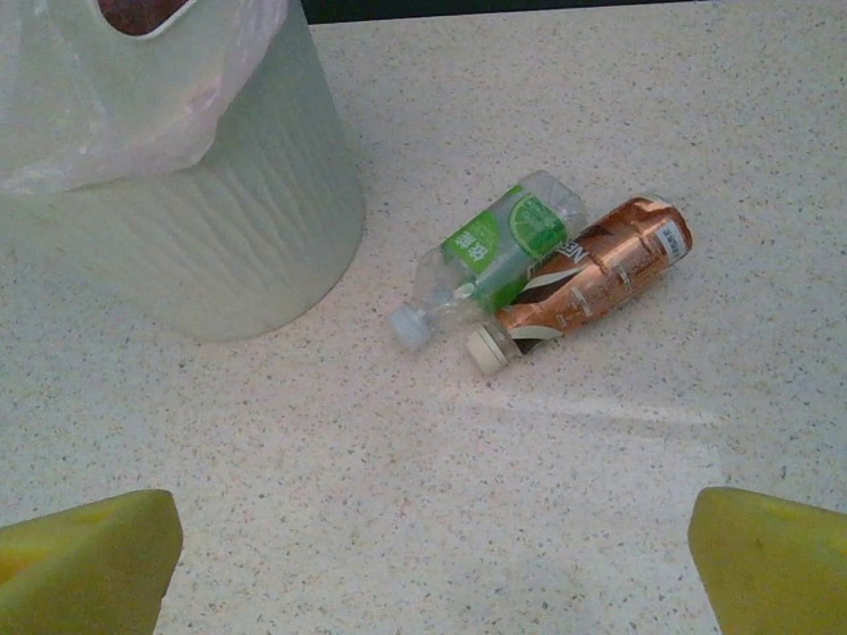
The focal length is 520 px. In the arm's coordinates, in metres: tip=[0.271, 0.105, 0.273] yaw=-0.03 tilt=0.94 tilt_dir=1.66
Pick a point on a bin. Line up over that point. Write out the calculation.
Bin: pixel (199, 225)
Where the gripper would land: (501, 566)
Gap right in the image ≈ -0.150 m
Gap up in the image ≈ 0.172 m
Image right, in the arm's axes = (cos(yaw), sin(yaw)) = (cos(-0.03), sin(-0.03)) = (1.000, -0.030)
Image up, in the arm's axes = (-sin(yaw), cos(yaw)) = (0.030, 1.000)
Move = gap right · image right + gap up · image up = -0.150 · (1.000, -0.030) + 0.172 · (0.030, 1.000) = (-0.145, 0.176) m
New position = tip + move = (0.271, 0.105) + (-0.145, 0.176) = (0.126, 0.281) m
Distance to move = √((-0.145)² + 0.176²) = 0.228 m
Already lined up (within 0.02 m)? 0.228 ≥ 0.02, so no
